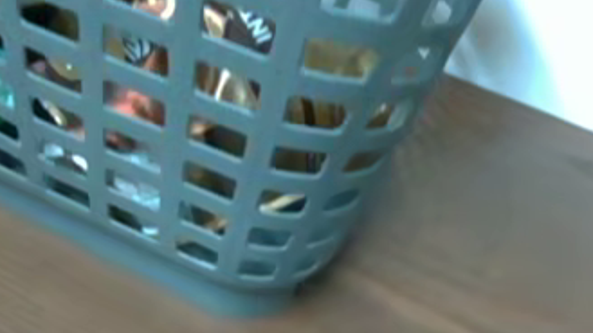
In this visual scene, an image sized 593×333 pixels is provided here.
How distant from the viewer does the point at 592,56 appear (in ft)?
1.875

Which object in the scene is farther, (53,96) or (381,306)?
(381,306)

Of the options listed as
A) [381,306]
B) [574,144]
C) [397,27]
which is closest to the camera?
[397,27]

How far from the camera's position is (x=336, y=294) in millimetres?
336

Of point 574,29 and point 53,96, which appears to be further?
point 574,29

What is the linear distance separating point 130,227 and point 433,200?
0.239 meters

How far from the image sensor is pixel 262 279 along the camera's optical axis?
27.2cm

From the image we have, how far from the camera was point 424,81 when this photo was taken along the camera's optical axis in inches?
8.26

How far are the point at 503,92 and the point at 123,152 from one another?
472mm

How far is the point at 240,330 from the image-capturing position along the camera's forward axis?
0.299 meters

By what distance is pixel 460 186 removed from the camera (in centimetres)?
45.7

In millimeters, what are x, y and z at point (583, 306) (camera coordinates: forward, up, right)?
(380, -92, 186)

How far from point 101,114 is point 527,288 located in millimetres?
290

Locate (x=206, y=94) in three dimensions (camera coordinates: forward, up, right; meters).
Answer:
(0.209, 0.025, -0.032)

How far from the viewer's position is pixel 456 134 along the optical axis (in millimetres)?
523

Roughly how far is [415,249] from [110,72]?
0.240 meters

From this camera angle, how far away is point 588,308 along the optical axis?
1.251 feet

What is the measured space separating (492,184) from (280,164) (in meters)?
0.295

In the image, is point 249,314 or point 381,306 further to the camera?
point 381,306

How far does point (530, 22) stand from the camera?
0.577 m

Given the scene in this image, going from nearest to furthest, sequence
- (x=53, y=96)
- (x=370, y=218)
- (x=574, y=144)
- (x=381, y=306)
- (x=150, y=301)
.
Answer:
(x=53, y=96) < (x=150, y=301) < (x=381, y=306) < (x=370, y=218) < (x=574, y=144)

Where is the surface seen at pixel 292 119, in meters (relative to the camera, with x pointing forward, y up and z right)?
(0.212, 0.016, -0.002)

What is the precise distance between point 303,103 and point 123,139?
0.083 m
